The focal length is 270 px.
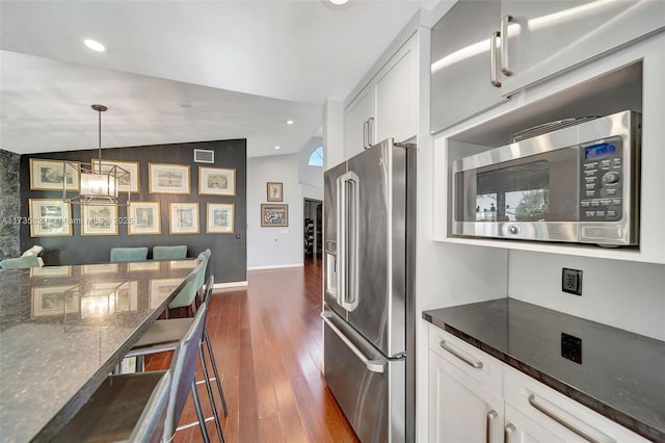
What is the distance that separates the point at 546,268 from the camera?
4.56 ft

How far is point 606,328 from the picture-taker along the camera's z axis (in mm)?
1126

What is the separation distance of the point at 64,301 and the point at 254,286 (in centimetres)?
465

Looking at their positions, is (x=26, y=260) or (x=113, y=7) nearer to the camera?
(x=113, y=7)

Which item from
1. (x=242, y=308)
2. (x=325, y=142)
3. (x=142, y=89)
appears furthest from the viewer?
(x=242, y=308)

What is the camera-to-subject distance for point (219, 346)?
2949 millimetres

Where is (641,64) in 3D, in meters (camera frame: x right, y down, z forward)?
(0.81, -0.41, 0.71)

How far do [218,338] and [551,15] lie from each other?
145 inches

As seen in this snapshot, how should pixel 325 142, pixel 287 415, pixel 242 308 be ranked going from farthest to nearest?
1. pixel 242 308
2. pixel 325 142
3. pixel 287 415

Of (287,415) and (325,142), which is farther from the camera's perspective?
(325,142)

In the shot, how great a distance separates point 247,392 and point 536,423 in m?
2.00

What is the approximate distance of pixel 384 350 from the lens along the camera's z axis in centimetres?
136

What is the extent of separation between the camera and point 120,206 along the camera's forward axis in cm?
506

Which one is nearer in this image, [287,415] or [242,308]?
[287,415]

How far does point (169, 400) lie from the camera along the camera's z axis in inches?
30.7

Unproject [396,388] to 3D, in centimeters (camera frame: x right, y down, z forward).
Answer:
(32, 84, 135)

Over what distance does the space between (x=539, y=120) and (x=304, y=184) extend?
7.33m

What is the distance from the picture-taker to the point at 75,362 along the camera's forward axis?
2.37ft

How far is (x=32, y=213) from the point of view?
4875mm

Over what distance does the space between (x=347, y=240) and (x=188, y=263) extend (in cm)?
148

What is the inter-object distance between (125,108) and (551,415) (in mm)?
4763

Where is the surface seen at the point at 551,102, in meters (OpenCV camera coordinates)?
(0.77, -0.42, 0.95)

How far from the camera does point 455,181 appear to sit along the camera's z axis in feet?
4.20
